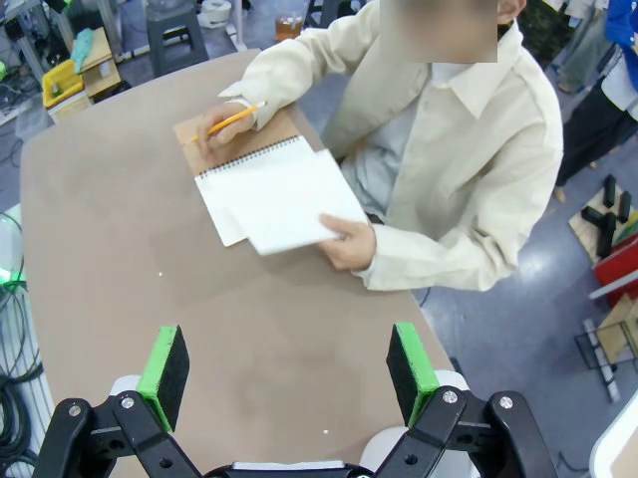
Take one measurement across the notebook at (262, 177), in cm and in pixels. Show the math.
Physical size ≈ 21.1 cm
Edges: (205, 203), (323, 151)
Size in pixels = sqrt((323 - 205)^2 + (203 - 151)^2) = 129 px
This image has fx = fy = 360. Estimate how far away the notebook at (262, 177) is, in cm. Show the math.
Distance from the camera = focal length * physical size / size in pixels = 360 * 21.1 / 129 = 58.9 cm
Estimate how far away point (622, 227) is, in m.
1.718
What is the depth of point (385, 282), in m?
0.501
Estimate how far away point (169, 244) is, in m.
0.540
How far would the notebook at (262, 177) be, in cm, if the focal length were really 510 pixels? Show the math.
Distance from the camera = focal length * physical size / size in pixels = 510 * 21.1 / 129 = 83.4 cm
